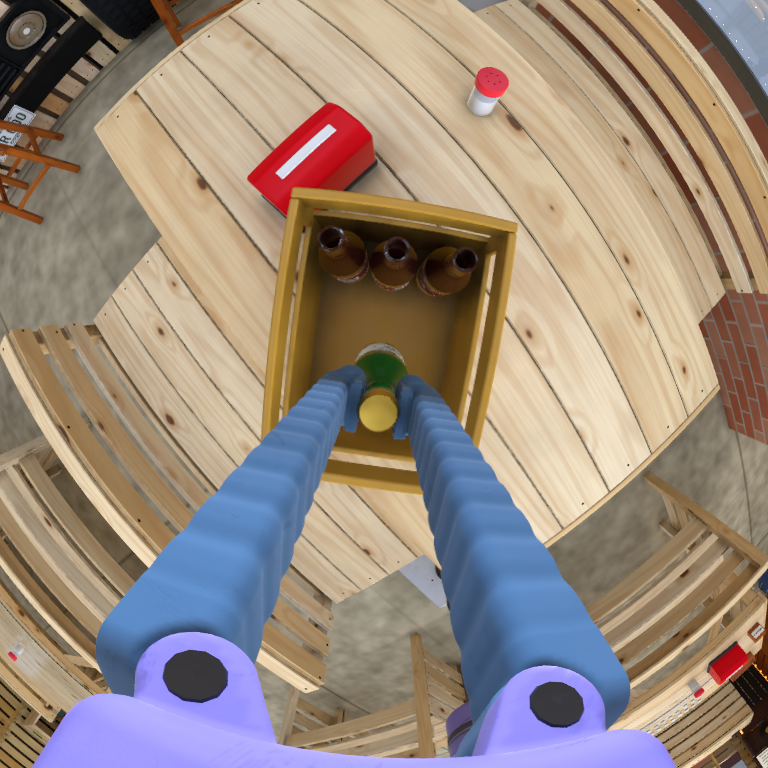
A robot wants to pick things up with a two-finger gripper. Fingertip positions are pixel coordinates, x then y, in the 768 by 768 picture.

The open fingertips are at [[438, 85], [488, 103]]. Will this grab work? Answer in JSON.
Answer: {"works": false, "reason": "finger_hits_object"}

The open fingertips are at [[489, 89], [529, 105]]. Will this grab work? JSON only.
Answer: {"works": false, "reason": "finger_hits_object"}

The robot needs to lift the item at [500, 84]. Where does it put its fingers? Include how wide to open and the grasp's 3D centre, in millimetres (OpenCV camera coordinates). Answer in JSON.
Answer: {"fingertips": [[467, 79], [508, 98]], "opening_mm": 72, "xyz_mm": [167, -474, 456]}

